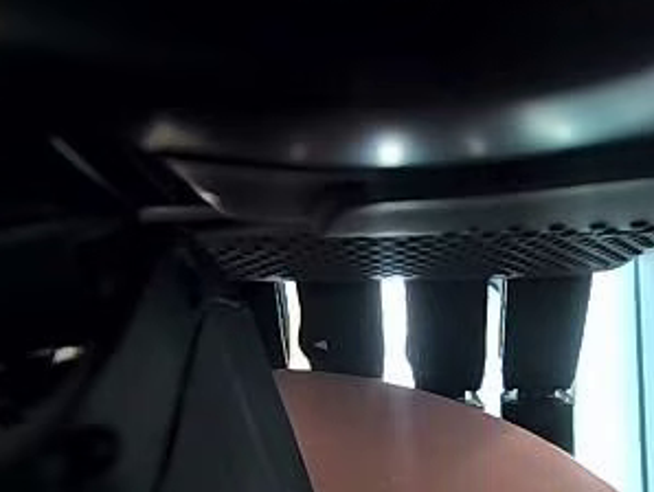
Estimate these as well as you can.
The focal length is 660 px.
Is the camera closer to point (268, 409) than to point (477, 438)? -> yes
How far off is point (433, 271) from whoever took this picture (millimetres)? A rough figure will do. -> 88 mm
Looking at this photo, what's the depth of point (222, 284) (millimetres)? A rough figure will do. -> 74 mm
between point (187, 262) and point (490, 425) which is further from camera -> point (490, 425)
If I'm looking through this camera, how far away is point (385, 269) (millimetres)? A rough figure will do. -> 87 mm
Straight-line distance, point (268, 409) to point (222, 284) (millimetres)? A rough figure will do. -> 15 mm
